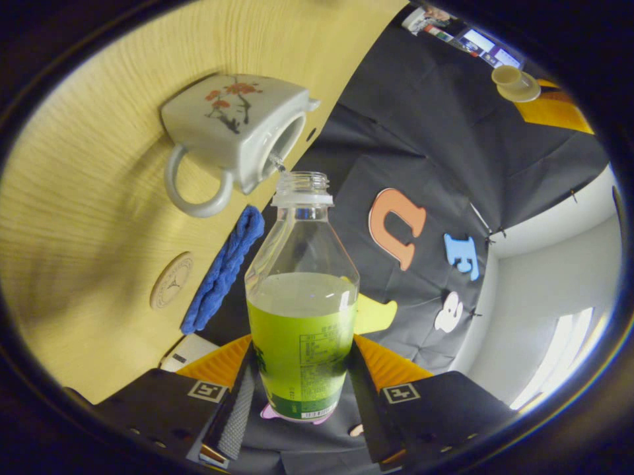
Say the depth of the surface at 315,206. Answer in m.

0.109 m

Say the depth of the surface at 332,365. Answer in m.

0.098 m

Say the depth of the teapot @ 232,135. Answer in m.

0.062 m

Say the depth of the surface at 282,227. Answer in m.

0.109 m

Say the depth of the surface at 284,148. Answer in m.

0.107 m

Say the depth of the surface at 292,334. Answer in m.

0.091 m

